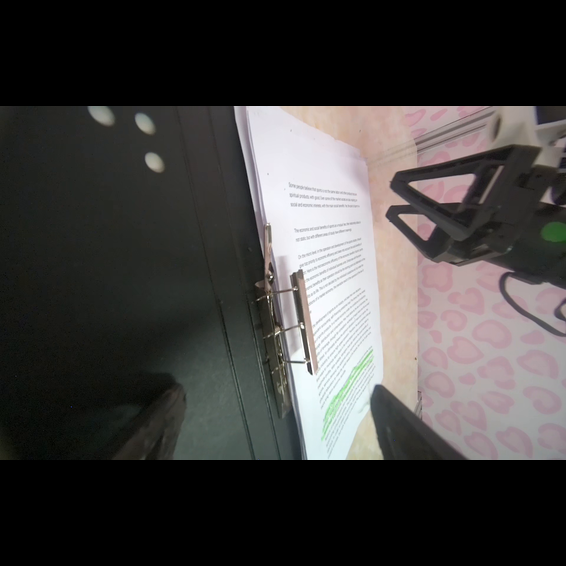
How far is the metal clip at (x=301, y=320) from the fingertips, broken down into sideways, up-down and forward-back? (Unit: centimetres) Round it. 2 to the right, then 1 up, then 5 forward
